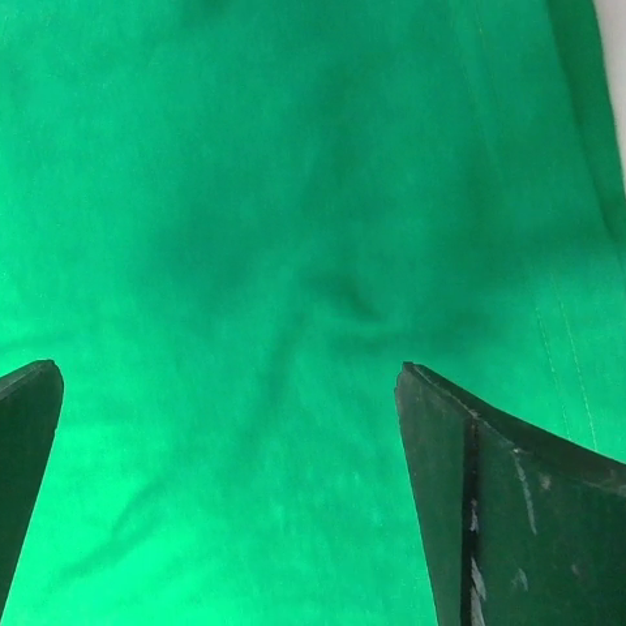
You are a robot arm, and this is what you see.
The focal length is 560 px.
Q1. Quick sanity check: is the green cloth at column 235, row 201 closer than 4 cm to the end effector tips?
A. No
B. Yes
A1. A

